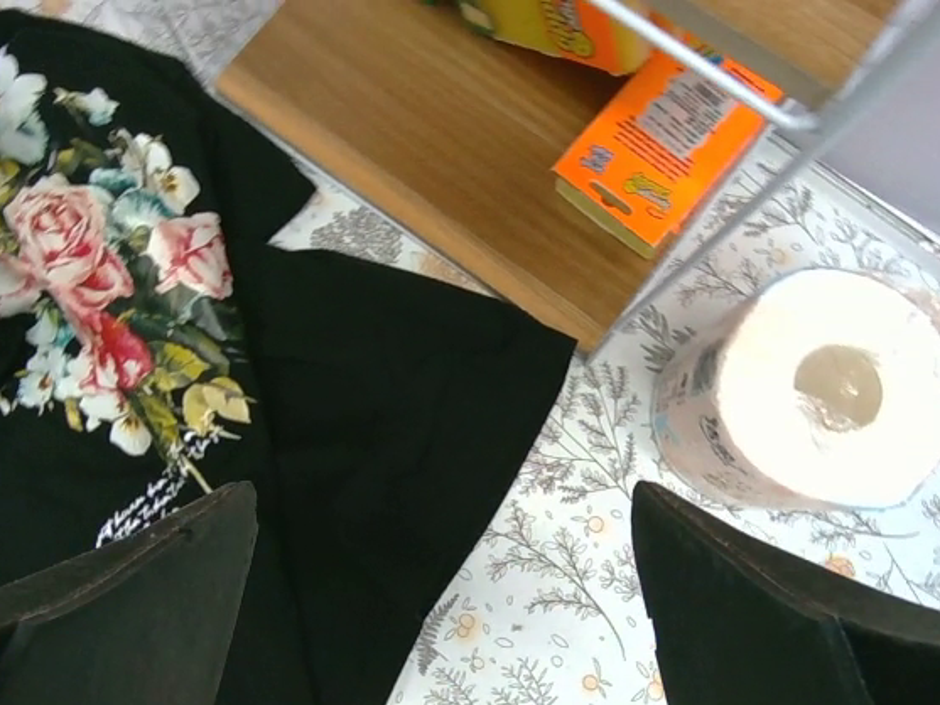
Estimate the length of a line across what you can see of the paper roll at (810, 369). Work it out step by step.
Real span ~ 10.7 cm
Endpoints: (810, 272), (810, 508)
Apparent span = 508 - 272 = 236 px
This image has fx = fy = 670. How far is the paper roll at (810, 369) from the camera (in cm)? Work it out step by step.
Distance from the camera = focal length * real span / apparent span = 670 * 10.7 / 236 = 30.4 cm
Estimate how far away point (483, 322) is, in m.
0.396
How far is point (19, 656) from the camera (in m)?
0.067
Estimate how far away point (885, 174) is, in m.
0.414
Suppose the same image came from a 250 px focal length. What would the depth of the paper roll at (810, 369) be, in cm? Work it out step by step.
Distance from the camera = focal length * real span / apparent span = 250 * 10.7 / 236 = 11.3 cm
